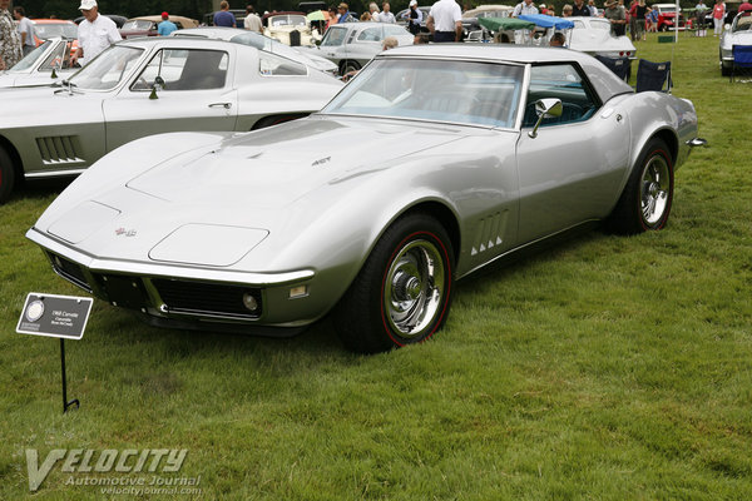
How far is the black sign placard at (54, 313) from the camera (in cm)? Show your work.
Edge pixels: (20, 313), (88, 319)
True size ≈ 26.1 cm
Size in pixels = √((88 − 20)² + (319 − 313)²) = 68 px
Focal length ≈ 800 px
Distance from the camera = focal length × true size ÷ size in pixels = 800 × 26.1 ÷ 68 = 307.1 cm
